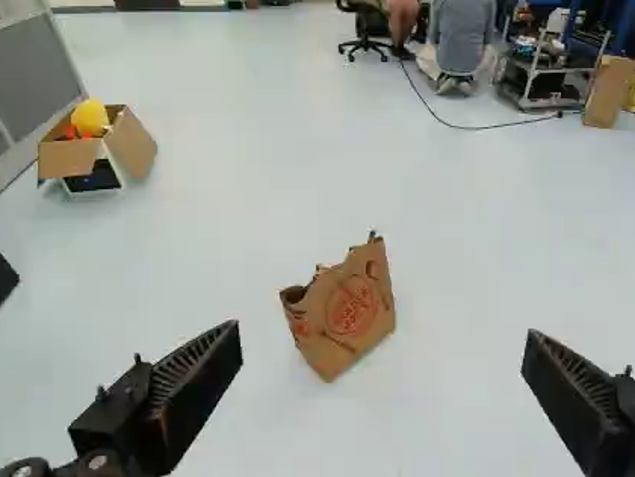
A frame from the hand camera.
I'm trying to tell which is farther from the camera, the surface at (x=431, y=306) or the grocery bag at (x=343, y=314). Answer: the surface at (x=431, y=306)
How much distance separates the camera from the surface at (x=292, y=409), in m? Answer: 0.997 m
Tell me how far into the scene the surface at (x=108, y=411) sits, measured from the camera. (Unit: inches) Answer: 4.9 in
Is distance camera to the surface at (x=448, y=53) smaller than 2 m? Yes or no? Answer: no
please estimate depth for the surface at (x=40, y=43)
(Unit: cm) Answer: 234.4 cm
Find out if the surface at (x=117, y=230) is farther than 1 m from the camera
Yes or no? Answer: yes
